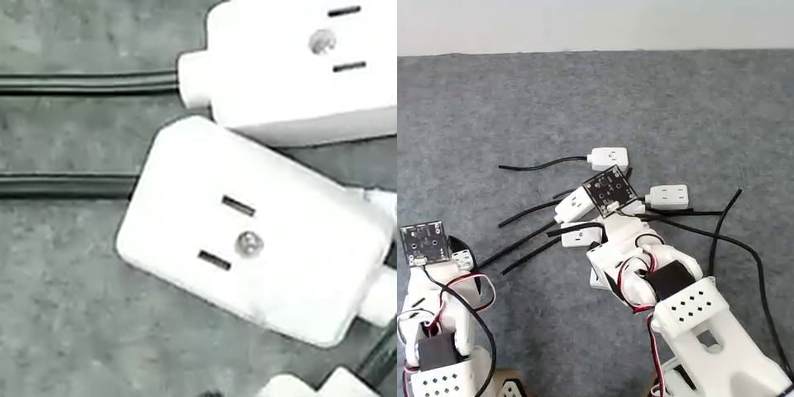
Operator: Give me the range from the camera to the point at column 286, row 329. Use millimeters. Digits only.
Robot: 171
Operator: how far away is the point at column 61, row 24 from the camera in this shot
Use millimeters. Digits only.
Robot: 210
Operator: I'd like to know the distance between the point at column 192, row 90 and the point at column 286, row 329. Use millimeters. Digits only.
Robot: 53
